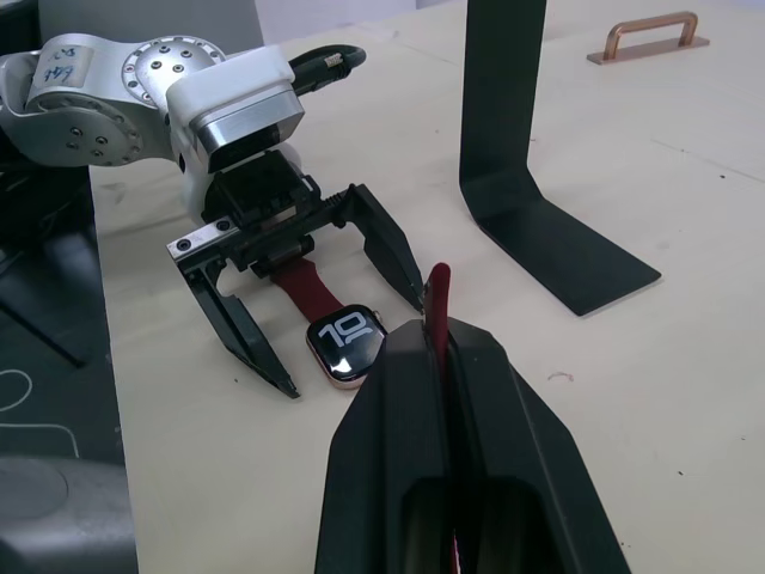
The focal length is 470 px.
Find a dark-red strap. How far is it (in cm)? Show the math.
Pixel: (299, 278)
Opposite edges: (292, 300), (321, 281)
Apparent size = sqrt((321 - 292)^2 + (300 - 281)^2) = 35 px
Real size ≈ 1.9 cm
Distance from the camera = focal length * real size / apparent size = 470 * 1.9 / 35 = 25.5 cm
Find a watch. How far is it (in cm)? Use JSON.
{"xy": [347, 334], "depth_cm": 22.2}
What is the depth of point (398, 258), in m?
0.238
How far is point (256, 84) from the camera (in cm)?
17.3
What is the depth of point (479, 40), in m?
0.251
